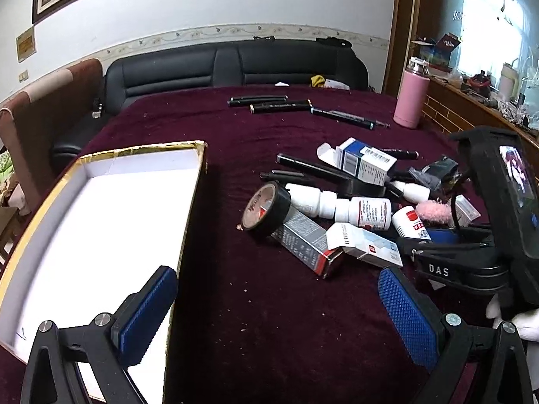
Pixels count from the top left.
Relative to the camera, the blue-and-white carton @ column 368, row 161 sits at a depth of 29.9 centimetres.
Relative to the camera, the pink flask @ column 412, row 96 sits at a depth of 46.8 centimetres.
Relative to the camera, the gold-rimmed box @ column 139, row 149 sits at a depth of 31.9 centimetres.
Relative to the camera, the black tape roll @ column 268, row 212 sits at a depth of 23.5 centimetres.
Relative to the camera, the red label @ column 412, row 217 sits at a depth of 23.4 centimetres.
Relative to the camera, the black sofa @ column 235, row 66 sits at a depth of 129.0 centimetres.
